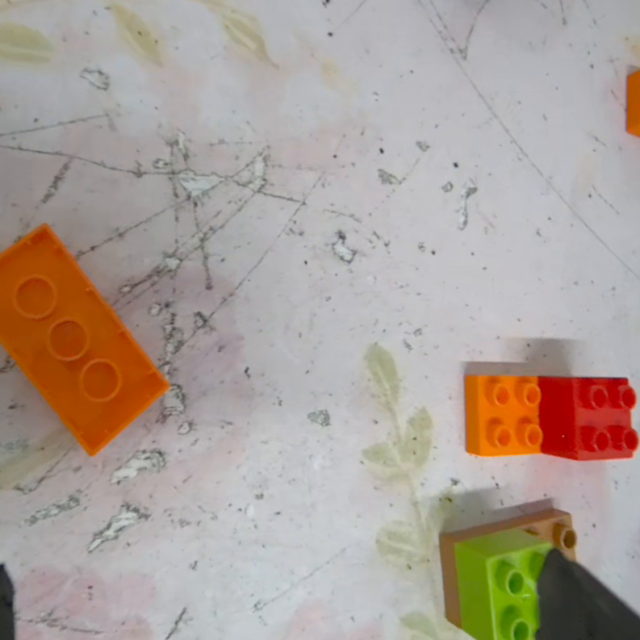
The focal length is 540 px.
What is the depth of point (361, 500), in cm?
21.5
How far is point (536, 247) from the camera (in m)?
0.261
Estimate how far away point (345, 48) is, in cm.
23.4
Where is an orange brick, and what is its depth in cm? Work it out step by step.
Position in the image: (29, 291)
Edge pixels: (0, 254), (133, 421)
Size in the image = √((133 − 0)² + (421 − 254)²) = 213 px
Real size ≈ 6.4 cm
Distance = focal length × real size / size in the image = 540 × 6.4 / 213 = 16.2 cm
